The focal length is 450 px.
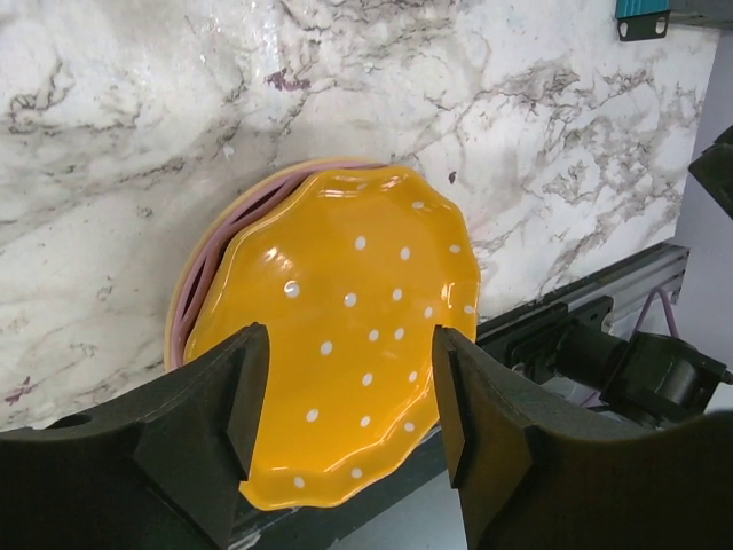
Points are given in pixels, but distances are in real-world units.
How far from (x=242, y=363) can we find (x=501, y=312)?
350 millimetres

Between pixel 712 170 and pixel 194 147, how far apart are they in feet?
0.738

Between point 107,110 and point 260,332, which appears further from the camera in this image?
point 107,110

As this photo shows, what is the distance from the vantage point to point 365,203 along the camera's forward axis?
0.241 metres

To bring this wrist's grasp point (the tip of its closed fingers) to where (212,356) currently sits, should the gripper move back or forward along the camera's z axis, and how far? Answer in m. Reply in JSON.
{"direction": "back", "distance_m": 0.038}

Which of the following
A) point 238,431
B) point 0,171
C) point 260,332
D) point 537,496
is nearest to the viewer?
point 537,496

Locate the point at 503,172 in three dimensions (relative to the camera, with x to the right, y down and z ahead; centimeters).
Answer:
(11.1, -9.0, 37.3)

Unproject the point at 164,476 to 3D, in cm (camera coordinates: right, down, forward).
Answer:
(-3.5, 3.3, 7.6)

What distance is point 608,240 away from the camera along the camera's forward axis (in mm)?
521

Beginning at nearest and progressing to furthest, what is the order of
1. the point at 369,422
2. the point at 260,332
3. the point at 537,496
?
the point at 537,496 → the point at 260,332 → the point at 369,422

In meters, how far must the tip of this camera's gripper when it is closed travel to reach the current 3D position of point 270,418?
0.116

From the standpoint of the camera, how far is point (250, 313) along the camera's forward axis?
212mm

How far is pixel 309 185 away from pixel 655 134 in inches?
19.34

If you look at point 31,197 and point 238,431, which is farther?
point 31,197

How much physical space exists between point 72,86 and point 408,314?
0.680 feet

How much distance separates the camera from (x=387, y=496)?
0.403 metres

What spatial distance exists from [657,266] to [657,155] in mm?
176

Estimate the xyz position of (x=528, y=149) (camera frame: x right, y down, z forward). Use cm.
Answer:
(13.6, -11.2, 38.4)

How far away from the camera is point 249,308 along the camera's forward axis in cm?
21.1

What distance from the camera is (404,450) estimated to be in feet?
0.983

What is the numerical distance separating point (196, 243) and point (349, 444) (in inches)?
6.01

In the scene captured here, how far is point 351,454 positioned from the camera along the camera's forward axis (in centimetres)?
28.4

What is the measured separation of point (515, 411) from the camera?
7.8 cm

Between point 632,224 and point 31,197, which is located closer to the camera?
point 31,197

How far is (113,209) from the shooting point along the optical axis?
212 mm

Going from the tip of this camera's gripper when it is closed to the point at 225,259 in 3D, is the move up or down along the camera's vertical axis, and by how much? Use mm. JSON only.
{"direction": "up", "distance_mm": 28}

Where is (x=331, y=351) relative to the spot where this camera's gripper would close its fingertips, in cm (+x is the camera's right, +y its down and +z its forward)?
(-1.5, 2.1, 10.4)
